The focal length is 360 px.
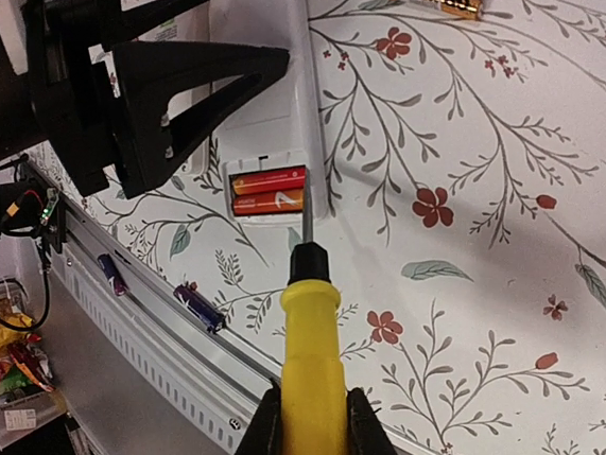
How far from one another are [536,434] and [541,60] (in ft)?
0.554

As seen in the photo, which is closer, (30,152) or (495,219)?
(495,219)

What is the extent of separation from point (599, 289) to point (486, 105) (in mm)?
89

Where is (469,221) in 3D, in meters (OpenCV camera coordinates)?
(0.068, -0.002, 0.138)

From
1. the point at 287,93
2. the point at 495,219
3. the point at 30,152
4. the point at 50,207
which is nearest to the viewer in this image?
the point at 495,219

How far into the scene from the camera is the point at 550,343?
0.125 metres

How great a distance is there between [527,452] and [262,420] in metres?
0.154

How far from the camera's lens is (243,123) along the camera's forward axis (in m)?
0.172

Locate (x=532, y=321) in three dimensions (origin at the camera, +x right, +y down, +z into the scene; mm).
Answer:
(97, 41, 129)

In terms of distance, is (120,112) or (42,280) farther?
(42,280)

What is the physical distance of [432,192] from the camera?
145mm

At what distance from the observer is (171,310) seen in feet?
0.863

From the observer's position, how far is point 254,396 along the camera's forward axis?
0.229 m

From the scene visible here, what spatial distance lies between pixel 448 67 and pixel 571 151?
60 millimetres

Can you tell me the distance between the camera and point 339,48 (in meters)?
0.155

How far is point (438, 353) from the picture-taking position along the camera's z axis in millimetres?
155

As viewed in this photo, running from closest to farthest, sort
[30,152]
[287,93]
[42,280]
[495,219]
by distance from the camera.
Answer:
[495,219], [287,93], [30,152], [42,280]

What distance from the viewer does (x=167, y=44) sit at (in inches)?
4.12

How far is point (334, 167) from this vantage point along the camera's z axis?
0.168 metres

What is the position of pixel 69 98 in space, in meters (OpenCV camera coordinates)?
(-0.072, -0.039, 0.090)

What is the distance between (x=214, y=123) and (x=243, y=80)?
2.3 cm

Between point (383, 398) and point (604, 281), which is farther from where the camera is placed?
point (383, 398)

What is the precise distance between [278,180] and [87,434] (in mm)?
692
